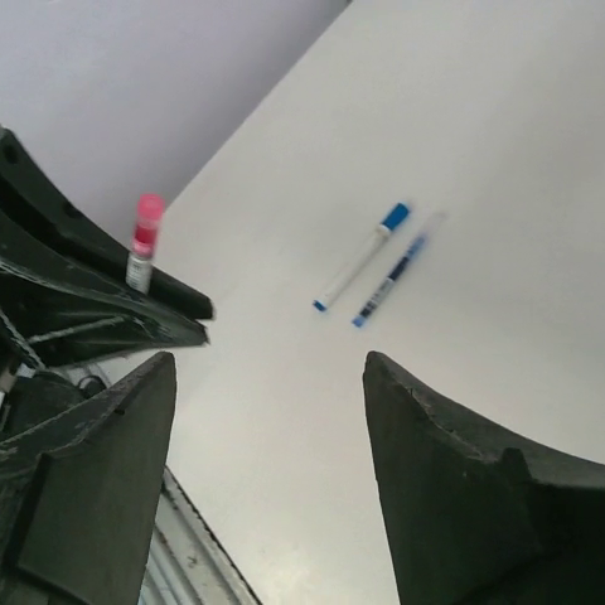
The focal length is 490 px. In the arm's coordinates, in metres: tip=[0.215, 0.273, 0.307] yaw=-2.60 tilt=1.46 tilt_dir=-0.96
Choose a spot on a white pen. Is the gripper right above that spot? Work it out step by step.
White pen: at (401, 211)
Spot straight below the gripper: (461, 503)
Gap right in the picture ≈ -0.005 m
Gap up in the picture ≈ 0.292 m
Picture right, in the arm's axes = (cos(yaw), sin(yaw)) = (cos(-2.60), sin(-2.60)) = (-0.857, -0.516)
Picture up, in the arm's axes = (-sin(yaw), cos(yaw)) = (0.516, -0.857)
Move = gap right * picture right + gap up * picture up = -0.005 * (-0.857, -0.516) + 0.292 * (0.516, -0.857) = (0.155, -0.248) m
Target = tip + move = (0.215, 0.273) + (0.155, -0.248) = (0.370, 0.025) m
Length of the move = sqrt(0.155^2 + (-0.248)^2) = 0.292 m
Lined up (within 0.02 m)? 0.292 >= 0.02, so no
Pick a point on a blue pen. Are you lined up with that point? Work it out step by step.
Blue pen: at (435, 221)
Spot straight below the gripper: (461, 503)
Gap right in the picture ≈ 0.025 m (as if seen from straight overhead; perspective puts the point's pixel left of the landing spot)
Gap up in the picture ≈ 0.273 m
Picture right, in the arm's axes = (cos(yaw), sin(yaw)) = (cos(-2.60), sin(-2.60)) = (-0.857, -0.516)
Picture up, in the arm's axes = (-sin(yaw), cos(yaw)) = (0.516, -0.857)
Move = gap right * picture right + gap up * picture up = 0.025 * (-0.857, -0.516) + 0.273 * (0.516, -0.857) = (0.119, -0.247) m
Target = tip + move = (0.215, 0.273) + (0.119, -0.247) = (0.334, 0.026) m
Length of the move = sqrt(0.119^2 + (-0.247)^2) = 0.274 m
Lined up (within 0.02 m)? 0.274 >= 0.02, so no
